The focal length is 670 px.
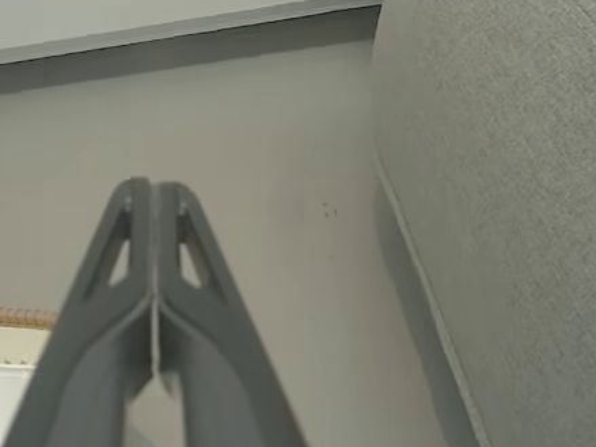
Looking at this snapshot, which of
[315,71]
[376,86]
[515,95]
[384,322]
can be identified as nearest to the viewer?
[515,95]

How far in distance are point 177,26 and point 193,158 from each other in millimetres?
166

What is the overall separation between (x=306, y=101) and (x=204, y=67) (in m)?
0.141

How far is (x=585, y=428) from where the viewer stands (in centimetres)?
29.5

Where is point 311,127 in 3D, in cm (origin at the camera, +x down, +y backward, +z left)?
(-10.5, -74.1, -1.4)

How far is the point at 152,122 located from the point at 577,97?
528mm

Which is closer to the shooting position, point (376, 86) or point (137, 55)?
point (376, 86)

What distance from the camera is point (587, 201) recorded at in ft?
0.951

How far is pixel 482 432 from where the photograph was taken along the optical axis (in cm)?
40.3

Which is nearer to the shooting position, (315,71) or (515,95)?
(515,95)

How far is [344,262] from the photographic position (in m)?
0.631

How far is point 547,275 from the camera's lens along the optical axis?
310 millimetres

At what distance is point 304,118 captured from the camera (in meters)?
0.751

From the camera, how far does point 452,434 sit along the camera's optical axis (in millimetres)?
538

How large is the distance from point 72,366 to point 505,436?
33.3 cm

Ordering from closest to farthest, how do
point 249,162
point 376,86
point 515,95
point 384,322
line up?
point 515,95, point 376,86, point 384,322, point 249,162

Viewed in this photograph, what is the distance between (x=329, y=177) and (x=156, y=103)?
0.228 m

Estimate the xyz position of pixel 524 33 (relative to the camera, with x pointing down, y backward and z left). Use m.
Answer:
(-0.089, -0.334, -0.103)

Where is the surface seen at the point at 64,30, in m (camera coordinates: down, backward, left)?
(-0.223, -0.724, 0.265)

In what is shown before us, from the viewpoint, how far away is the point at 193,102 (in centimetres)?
77.4

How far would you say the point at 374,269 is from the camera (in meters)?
0.627

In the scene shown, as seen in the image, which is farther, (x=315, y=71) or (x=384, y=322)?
(x=315, y=71)

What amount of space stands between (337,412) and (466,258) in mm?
211
